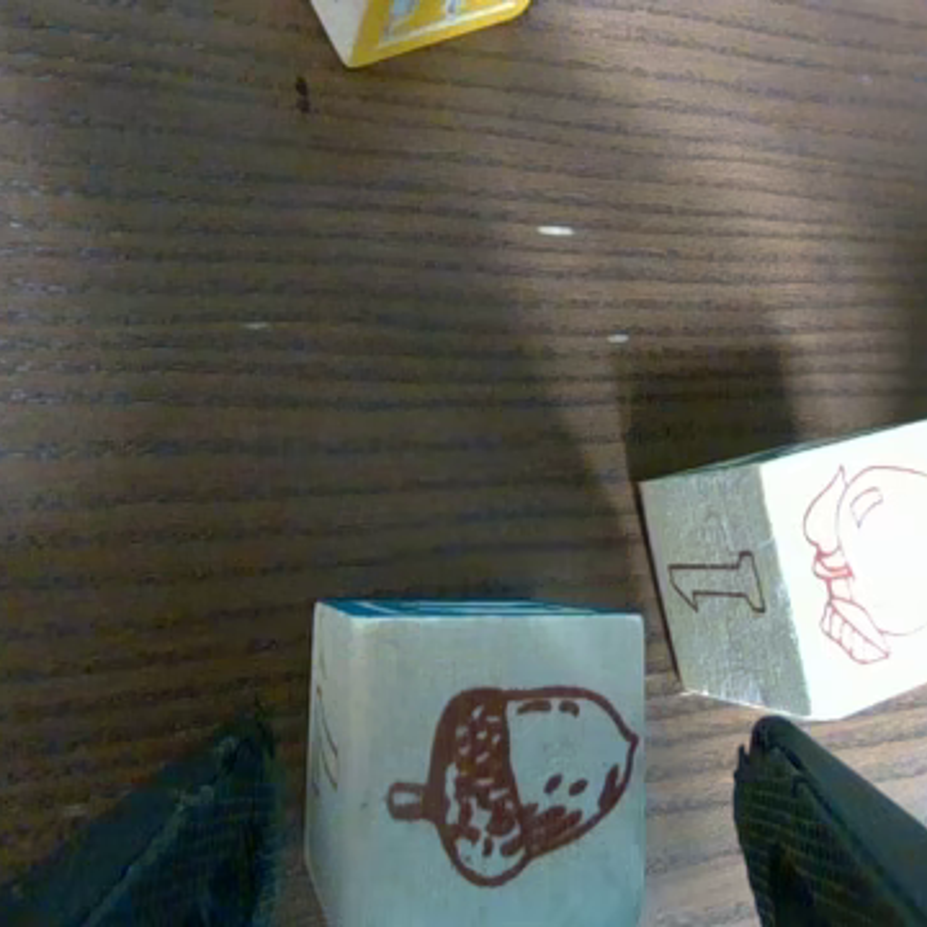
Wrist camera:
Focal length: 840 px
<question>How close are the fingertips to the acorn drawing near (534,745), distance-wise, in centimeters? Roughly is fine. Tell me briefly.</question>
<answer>The separation between the fingertips and the acorn drawing near (534,745) measures 2 centimetres.</answer>
